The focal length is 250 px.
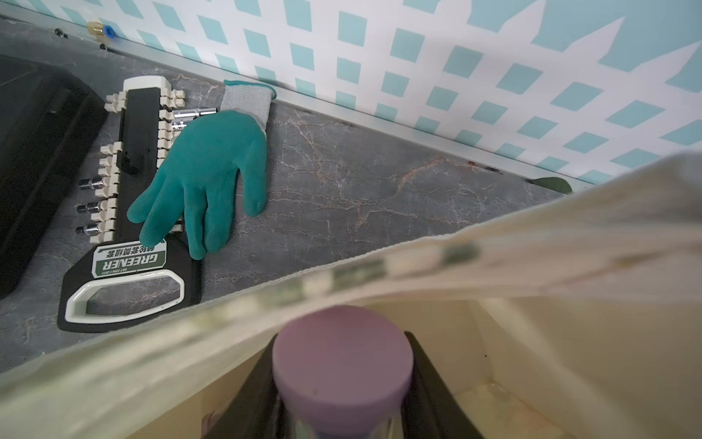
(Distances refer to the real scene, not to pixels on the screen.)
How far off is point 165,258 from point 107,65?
0.280 meters

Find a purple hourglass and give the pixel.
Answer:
[341,364]

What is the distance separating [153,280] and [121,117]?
19.6 cm

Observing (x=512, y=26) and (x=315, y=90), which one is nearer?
(x=512, y=26)

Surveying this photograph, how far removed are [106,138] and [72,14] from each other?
0.764ft

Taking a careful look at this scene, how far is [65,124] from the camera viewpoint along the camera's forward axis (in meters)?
0.269

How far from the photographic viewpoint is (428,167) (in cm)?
32.0

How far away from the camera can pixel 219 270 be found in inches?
10.61

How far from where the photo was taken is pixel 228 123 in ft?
0.949

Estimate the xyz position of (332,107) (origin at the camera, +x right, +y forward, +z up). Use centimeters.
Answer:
(-1.9, 35.3, 14.3)

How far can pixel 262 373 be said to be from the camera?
0.075 meters

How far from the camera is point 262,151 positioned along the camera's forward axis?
28.8 centimetres

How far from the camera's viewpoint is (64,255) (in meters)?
0.265

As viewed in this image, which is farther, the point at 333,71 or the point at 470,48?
the point at 333,71

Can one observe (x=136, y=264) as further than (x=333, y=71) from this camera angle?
No

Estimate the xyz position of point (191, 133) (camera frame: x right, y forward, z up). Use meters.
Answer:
(-0.178, 0.283, 0.086)

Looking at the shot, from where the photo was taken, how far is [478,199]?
0.310 meters

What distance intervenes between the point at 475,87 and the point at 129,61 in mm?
457
